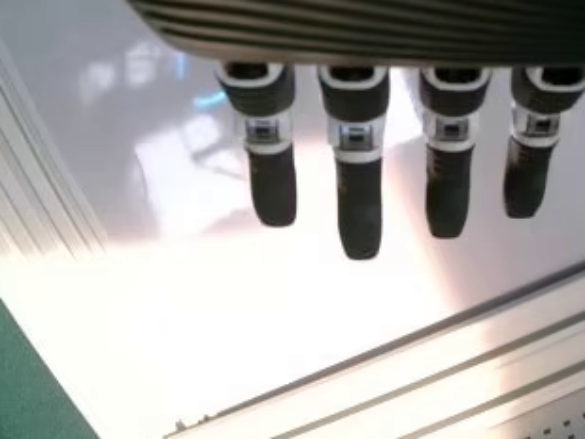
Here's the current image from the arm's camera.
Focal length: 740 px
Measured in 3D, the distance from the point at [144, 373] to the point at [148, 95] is 23 centimetres.
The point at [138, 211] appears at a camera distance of 53 centimetres.
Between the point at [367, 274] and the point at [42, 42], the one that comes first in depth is the point at [42, 42].
